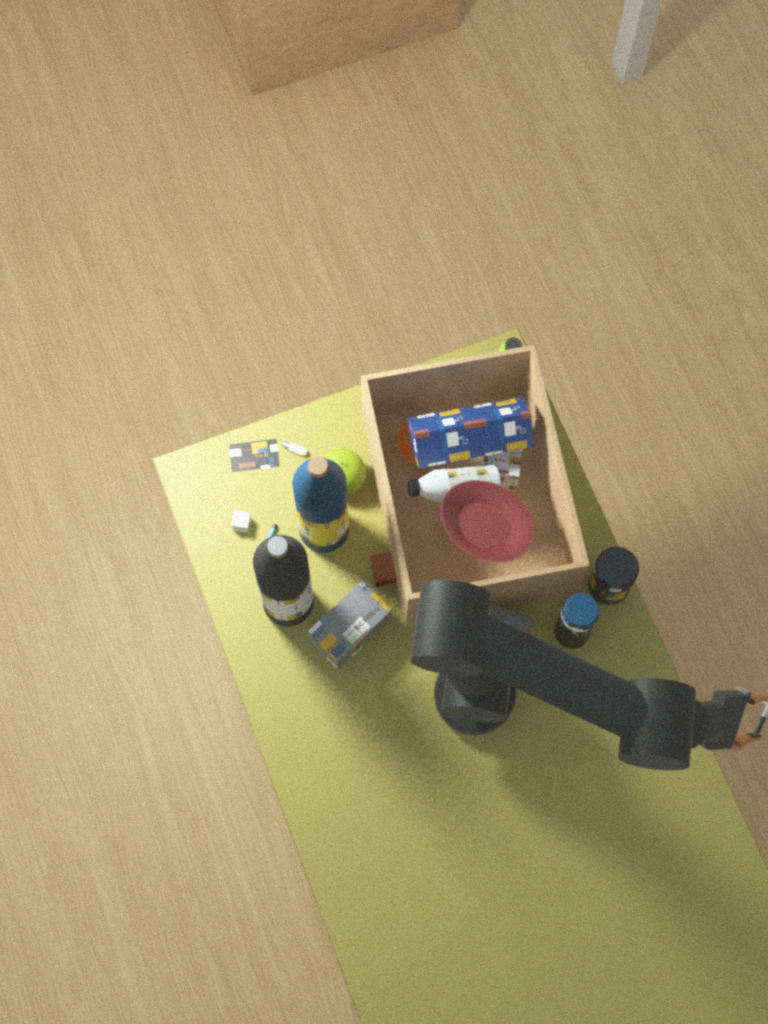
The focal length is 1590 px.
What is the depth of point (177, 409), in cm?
375.6
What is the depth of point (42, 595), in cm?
360.4
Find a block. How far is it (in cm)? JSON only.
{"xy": [241, 521], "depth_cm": 275.4}
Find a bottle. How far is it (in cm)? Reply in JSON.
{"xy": [283, 579], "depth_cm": 249.0}
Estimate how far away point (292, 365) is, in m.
3.794
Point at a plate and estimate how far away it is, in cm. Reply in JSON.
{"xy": [487, 521], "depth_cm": 264.3}
